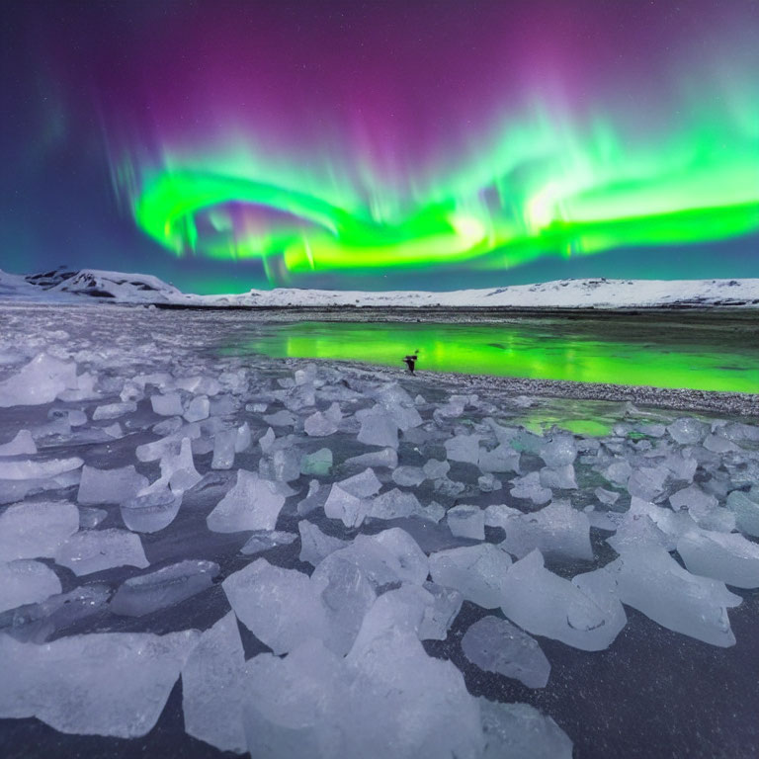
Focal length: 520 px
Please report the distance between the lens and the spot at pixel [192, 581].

The camera is 159.9 cm from the spot at pixel [192, 581].

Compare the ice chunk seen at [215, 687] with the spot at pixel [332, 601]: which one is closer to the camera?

The ice chunk seen at [215, 687], by the look of it.

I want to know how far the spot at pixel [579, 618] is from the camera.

Around 144.7 cm.

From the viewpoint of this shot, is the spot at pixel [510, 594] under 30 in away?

No.

